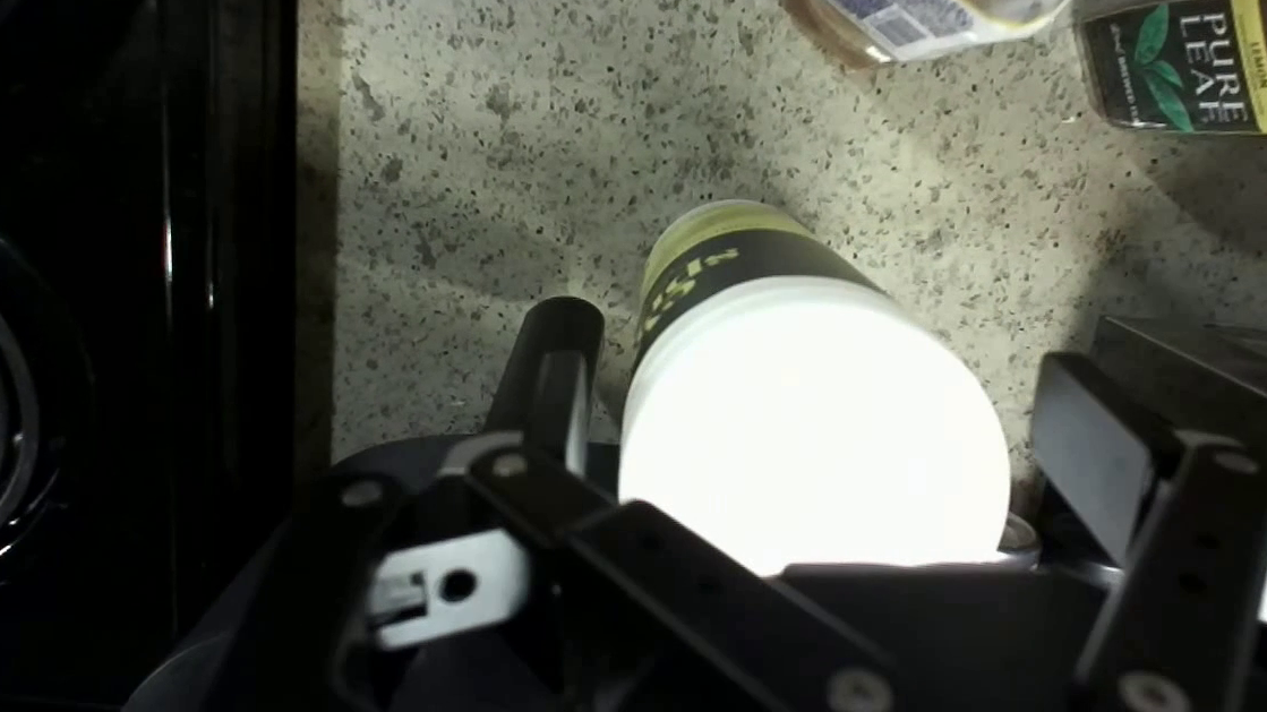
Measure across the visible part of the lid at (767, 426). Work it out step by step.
Physical size: about 8.0 cm
Edge pixels: (624, 435), (994, 412)
Size in the image = sqrt((994 - 624)^2 + (435 - 412)^2) = 371 px
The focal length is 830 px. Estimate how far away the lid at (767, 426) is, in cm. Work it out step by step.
Distance from the camera = focal length * physical size / size in the image = 830 * 8.0 / 371 = 17.9 cm
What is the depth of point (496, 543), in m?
0.110
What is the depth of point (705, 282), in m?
0.213
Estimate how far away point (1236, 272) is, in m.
0.379
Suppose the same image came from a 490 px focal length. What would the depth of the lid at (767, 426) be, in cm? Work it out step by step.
Distance from the camera = focal length * physical size / size in the image = 490 * 8.0 / 371 = 10.6 cm
